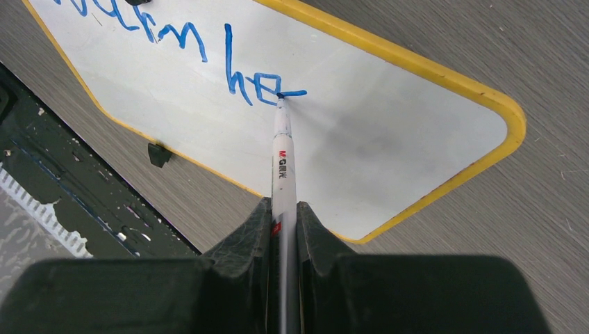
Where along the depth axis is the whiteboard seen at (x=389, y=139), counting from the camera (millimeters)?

Close to 158 millimeters.

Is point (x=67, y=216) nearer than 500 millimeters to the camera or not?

yes

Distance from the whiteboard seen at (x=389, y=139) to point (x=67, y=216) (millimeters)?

I get 405 millimeters.

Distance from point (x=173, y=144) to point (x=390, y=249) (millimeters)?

It comes to 244 millimeters.

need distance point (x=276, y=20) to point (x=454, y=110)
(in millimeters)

Somewhere around 84 millimeters.

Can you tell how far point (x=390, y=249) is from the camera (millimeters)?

Maybe 313 millimeters.

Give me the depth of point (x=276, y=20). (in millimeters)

128 millimeters.

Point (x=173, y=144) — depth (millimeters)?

293 millimeters, roughly.

